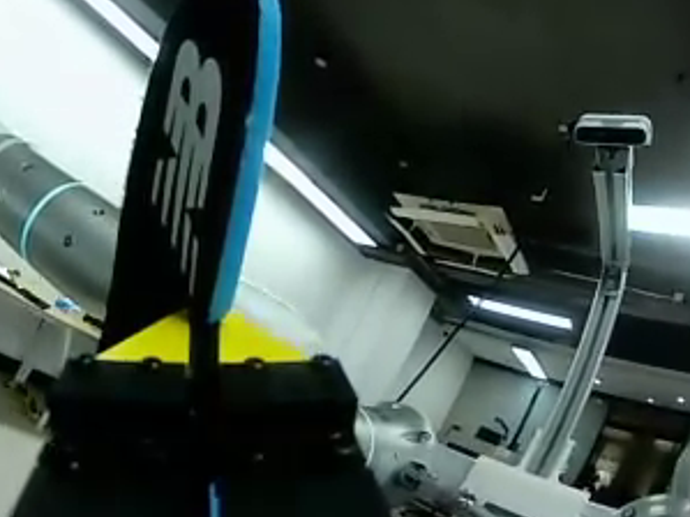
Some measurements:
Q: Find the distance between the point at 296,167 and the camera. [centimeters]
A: 377.0 cm
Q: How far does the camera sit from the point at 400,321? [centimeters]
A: 571.1 cm
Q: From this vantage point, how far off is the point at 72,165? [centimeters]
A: 275.2 cm
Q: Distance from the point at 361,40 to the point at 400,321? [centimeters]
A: 343.5 cm
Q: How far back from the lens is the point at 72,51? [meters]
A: 2.552 m
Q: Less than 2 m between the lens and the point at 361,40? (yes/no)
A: no
